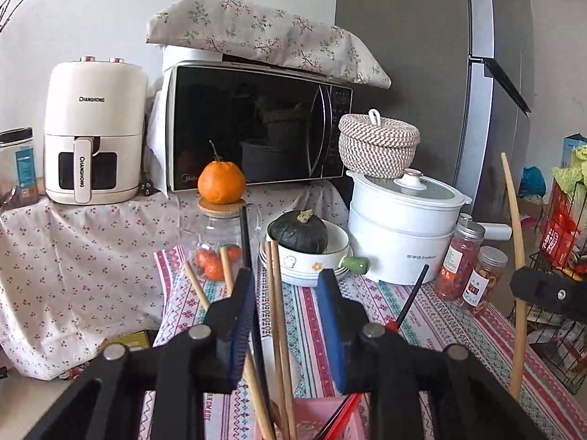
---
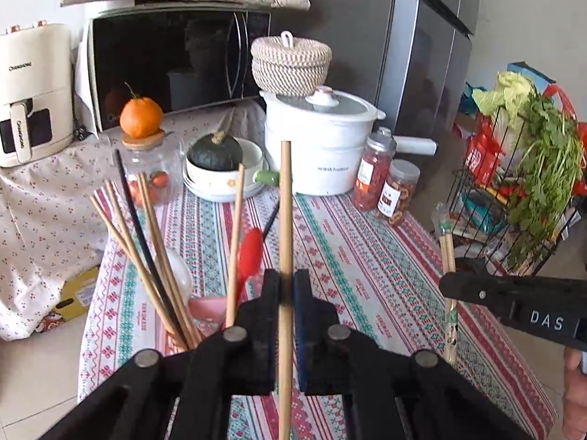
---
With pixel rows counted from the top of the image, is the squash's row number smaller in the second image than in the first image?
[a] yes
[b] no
a
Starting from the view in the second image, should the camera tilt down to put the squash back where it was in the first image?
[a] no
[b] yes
a
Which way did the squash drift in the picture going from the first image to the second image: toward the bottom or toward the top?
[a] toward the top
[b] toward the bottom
a
